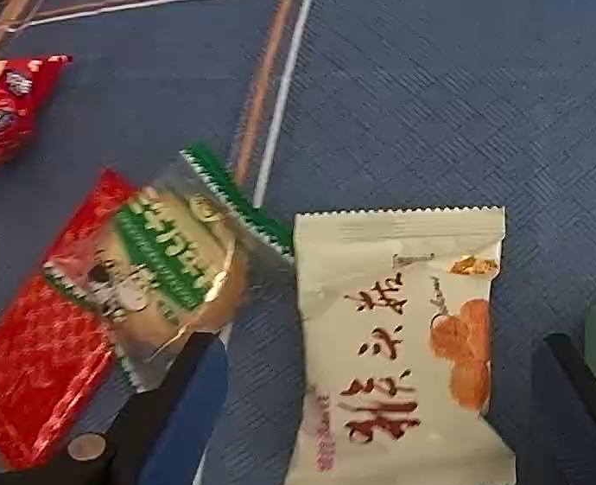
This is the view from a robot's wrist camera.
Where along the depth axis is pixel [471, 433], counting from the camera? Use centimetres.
13.2 centimetres
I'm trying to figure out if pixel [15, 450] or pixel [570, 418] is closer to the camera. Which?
Pixel [570, 418]
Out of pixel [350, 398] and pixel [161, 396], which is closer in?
Pixel [161, 396]
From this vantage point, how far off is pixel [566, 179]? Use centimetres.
16.7 centimetres
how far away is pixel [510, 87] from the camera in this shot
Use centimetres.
18.6 centimetres
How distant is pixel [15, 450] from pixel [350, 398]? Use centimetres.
13.6 centimetres
